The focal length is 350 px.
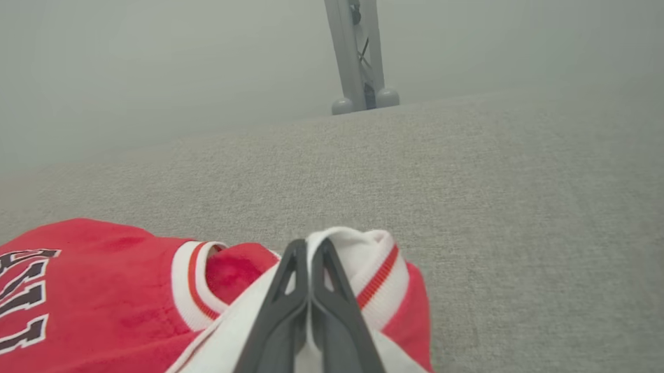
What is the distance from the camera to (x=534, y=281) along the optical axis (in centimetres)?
15.6

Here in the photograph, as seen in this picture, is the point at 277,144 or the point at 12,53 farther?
the point at 12,53

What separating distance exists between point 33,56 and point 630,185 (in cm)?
83.6

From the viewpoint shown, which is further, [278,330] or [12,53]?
[12,53]

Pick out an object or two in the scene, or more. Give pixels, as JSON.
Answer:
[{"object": "white cloth", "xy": [341, 249]}]

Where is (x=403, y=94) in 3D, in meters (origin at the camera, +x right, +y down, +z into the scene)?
(0.118, -0.156, 0.613)

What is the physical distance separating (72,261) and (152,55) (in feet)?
1.759

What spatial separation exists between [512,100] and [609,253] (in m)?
0.159

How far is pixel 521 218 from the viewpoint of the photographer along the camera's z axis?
0.185 metres

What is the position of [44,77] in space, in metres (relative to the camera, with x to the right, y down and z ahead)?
(-0.542, -0.207, 0.613)

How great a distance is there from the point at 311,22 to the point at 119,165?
1.169 feet

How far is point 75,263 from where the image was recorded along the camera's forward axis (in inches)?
5.85

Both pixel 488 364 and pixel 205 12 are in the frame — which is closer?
pixel 488 364

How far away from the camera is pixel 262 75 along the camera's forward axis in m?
0.598

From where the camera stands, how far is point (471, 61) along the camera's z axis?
22.31 inches

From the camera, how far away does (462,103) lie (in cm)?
29.7

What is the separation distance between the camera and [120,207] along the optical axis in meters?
0.270

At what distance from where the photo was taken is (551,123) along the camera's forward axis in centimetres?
24.9
